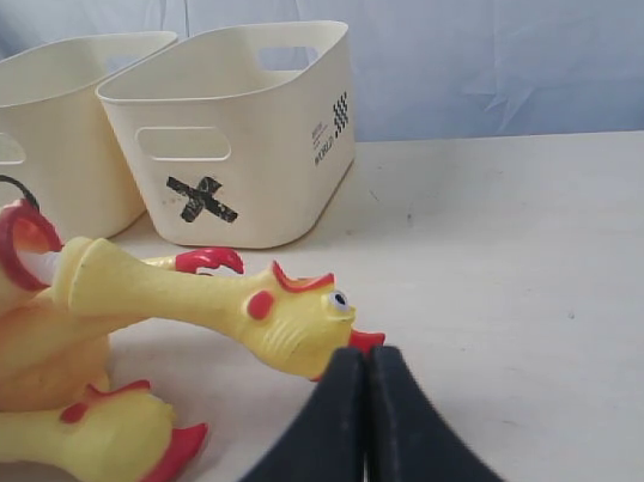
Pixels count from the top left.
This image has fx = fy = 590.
- If I pad the canvas so the beak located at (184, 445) ends up centred, which side needs no padding, left or right?
1) right
2) left
- 1) right
- If the camera panned left, would the yellow rubber chicken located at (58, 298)'s distance from the centre of the view grow?
1) yes
2) no
- 2) no
- Setting something down next to the yellow rubber chicken but not between the beak and the yellow rubber chicken, which side of the yellow rubber chicken should it go, left or right?
1) left
2) right
- 1) left
